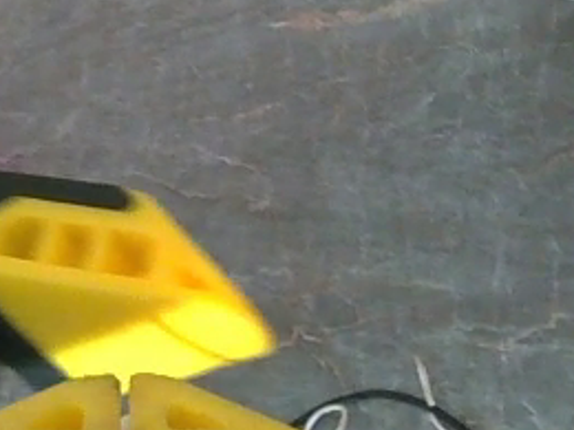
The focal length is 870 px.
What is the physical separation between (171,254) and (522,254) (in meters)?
0.22

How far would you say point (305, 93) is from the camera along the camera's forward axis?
0.44 metres

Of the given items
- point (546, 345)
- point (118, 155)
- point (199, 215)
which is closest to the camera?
point (546, 345)

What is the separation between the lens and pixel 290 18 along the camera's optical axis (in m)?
0.46

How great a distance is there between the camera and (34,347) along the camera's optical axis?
0.634 feet

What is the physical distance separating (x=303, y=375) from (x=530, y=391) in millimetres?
92

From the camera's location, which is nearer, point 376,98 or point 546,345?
point 546,345

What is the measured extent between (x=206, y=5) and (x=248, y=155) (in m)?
0.11

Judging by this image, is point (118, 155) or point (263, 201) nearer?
point (263, 201)

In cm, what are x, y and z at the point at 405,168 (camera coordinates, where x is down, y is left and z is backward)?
(-2.1, -5.1, -39.8)

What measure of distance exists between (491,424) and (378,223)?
9.3 centimetres

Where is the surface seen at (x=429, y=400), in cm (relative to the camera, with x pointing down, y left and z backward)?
(7.0, -5.3, -35.9)

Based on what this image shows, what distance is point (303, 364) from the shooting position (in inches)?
15.30

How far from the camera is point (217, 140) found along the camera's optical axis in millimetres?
454

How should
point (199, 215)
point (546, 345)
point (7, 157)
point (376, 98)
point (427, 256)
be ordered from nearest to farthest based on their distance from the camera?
1. point (546, 345)
2. point (427, 256)
3. point (376, 98)
4. point (199, 215)
5. point (7, 157)

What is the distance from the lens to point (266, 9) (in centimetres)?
46.8

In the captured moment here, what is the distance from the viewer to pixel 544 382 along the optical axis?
0.34 metres

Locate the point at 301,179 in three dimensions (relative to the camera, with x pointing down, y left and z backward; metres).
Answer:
(-0.017, -0.006, -0.420)

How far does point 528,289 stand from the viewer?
35.6 centimetres

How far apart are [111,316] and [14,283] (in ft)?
0.07

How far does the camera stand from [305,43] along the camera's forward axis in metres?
0.45

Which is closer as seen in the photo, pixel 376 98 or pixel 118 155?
pixel 376 98

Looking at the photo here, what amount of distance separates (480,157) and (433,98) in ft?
0.12
